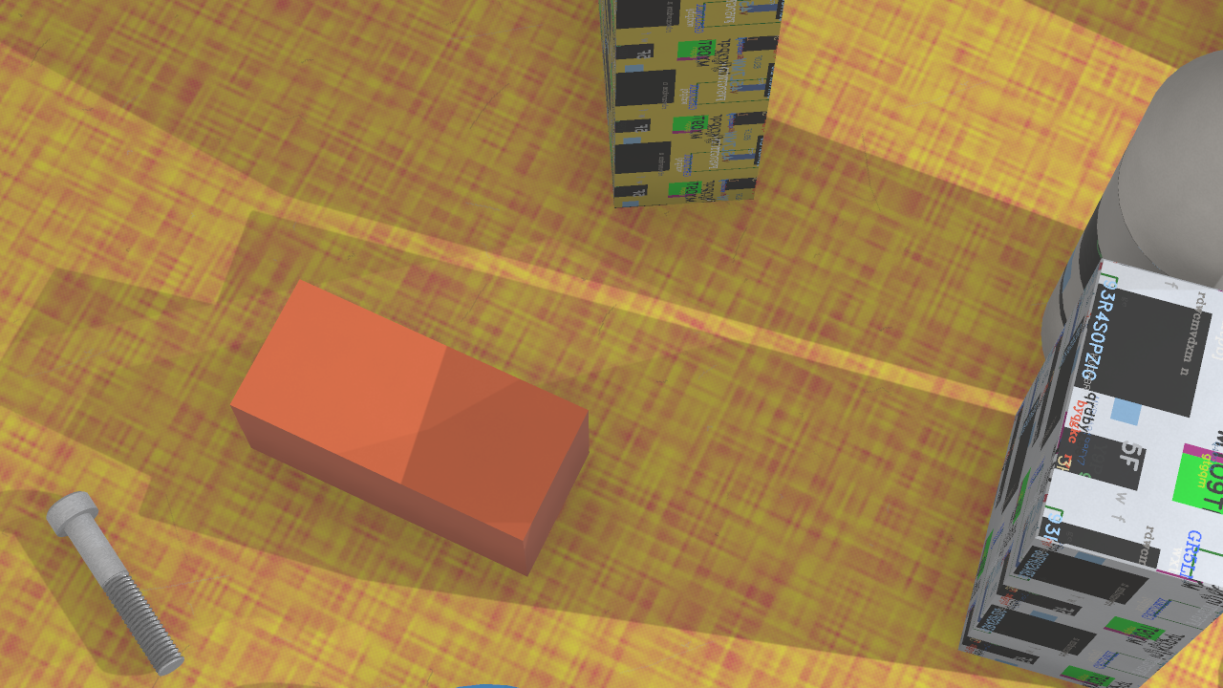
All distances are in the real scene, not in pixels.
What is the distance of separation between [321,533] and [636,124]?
20.3 centimetres

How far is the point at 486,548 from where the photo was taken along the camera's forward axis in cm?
89.7

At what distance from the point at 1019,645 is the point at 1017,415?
4.03 inches

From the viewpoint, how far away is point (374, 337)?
0.88 m

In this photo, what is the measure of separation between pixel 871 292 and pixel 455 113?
0.19 m

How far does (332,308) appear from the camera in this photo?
88.8 cm

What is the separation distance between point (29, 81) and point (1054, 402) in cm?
45.7

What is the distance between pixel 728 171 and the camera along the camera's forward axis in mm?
934

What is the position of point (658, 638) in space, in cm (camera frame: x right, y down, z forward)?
(1.8, 11.4, 90.3)

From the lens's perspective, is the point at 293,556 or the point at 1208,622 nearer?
the point at 1208,622

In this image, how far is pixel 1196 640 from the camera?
0.90 m

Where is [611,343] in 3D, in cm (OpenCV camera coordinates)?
(0.0, 0.0, 94.3)

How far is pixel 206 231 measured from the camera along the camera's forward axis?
0.96m

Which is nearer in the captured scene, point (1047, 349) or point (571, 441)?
point (571, 441)

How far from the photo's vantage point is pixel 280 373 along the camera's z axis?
0.88m

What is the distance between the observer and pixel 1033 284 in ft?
3.12

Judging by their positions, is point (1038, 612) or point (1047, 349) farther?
point (1047, 349)
